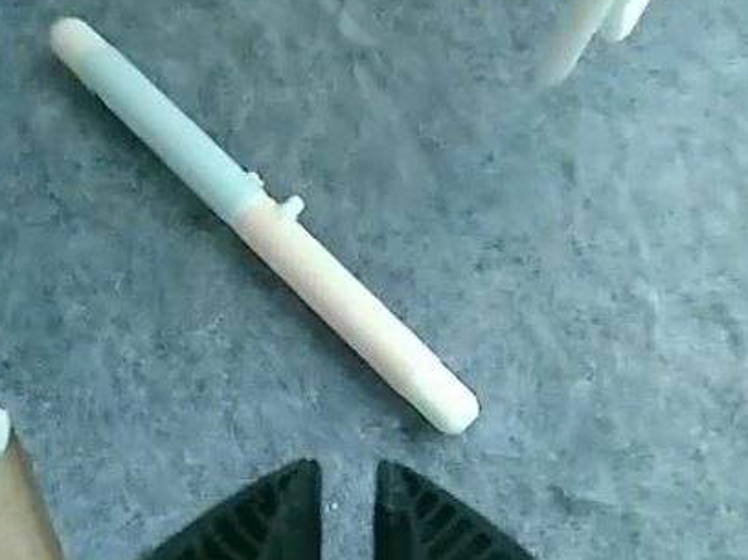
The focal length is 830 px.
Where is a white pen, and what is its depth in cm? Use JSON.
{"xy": [267, 224], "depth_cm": 19.8}
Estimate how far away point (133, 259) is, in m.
0.203
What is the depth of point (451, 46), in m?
0.222
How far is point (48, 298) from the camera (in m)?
0.200
